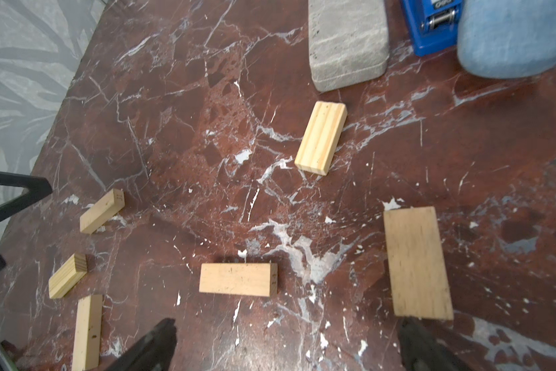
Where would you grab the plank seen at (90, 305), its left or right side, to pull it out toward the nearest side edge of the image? Left
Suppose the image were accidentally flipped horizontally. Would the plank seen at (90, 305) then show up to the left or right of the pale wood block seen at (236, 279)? Right
